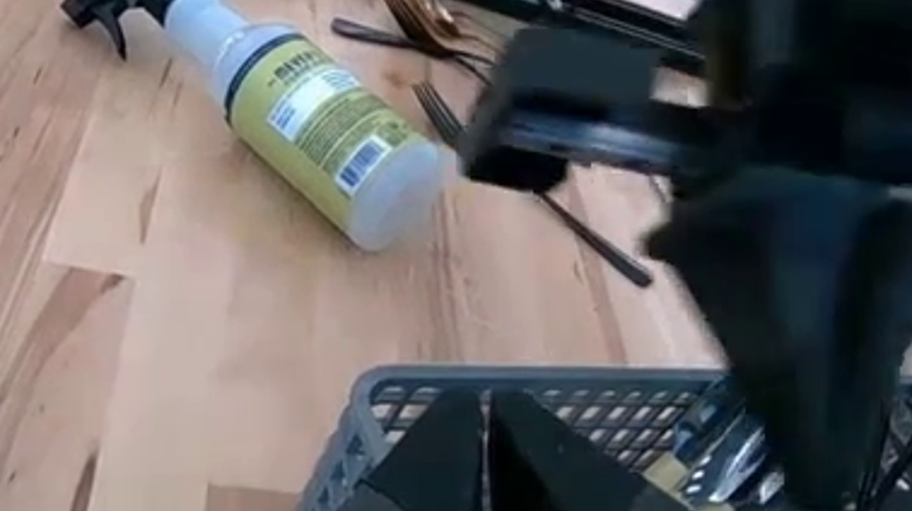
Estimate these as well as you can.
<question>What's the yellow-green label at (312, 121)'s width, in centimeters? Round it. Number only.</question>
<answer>6</answer>
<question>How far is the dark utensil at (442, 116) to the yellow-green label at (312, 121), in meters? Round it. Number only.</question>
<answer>0.16</answer>
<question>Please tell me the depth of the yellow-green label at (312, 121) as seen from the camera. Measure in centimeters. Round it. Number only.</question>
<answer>41</answer>
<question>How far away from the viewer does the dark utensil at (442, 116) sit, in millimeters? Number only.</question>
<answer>546</answer>
